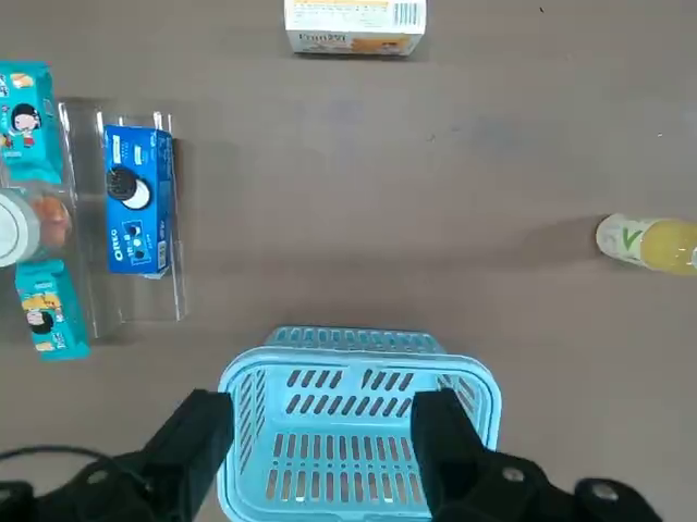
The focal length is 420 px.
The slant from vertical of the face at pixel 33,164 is 61°.
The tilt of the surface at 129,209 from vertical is 88°.
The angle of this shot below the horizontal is 78°.
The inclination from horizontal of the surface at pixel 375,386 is 1°.
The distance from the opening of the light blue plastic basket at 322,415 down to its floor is 17 cm.
